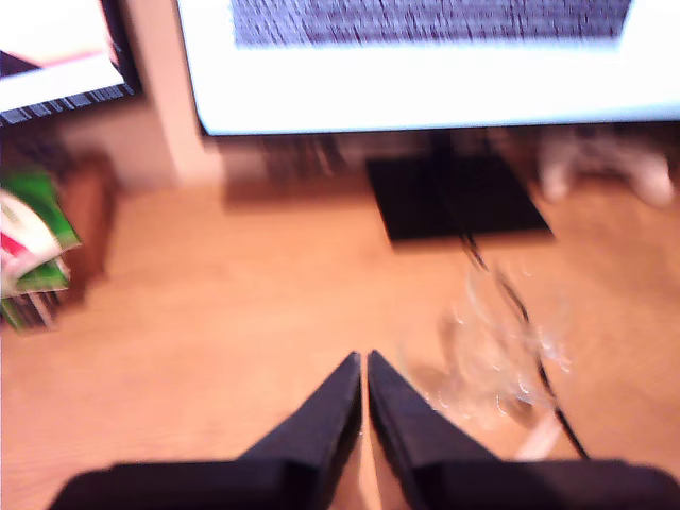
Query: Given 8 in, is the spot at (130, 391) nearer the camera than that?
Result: No
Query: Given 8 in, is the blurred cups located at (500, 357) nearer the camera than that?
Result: No
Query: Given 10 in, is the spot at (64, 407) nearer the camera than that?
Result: No
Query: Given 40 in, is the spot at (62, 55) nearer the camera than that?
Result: Yes
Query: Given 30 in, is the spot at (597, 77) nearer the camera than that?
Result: Yes
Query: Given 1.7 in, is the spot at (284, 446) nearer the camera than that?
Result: No
